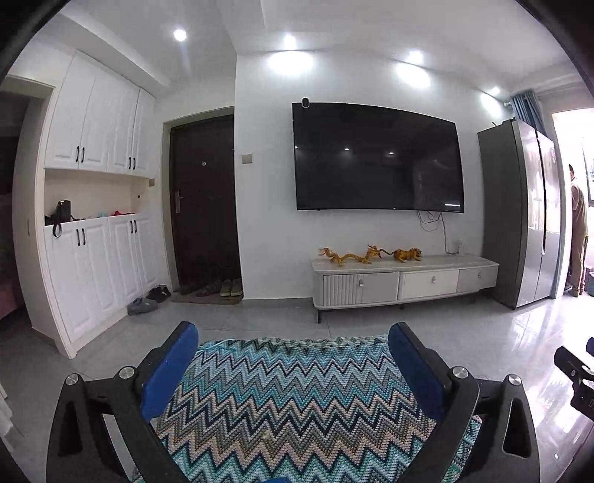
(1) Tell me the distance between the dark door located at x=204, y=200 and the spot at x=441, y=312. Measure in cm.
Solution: ~260.9 cm
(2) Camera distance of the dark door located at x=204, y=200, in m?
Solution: ~2.357 m
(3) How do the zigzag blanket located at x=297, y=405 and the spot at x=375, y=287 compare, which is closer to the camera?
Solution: The zigzag blanket located at x=297, y=405
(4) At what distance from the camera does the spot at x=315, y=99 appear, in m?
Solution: ~1.539 m
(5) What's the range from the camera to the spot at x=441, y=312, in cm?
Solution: ~157.7 cm
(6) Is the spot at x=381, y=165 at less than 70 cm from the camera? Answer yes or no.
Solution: No
